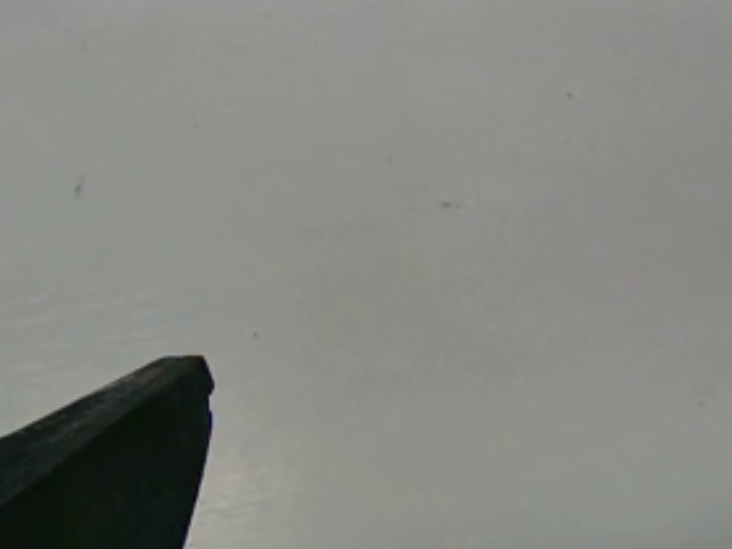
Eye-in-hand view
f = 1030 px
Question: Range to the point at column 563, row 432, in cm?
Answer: 40.0 cm

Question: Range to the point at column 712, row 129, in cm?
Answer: 44.8 cm

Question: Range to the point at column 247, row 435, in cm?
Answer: 38.7 cm

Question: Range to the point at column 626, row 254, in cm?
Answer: 42.5 cm

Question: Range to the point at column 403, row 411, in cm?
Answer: 39.6 cm

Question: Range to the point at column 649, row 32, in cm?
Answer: 45.9 cm

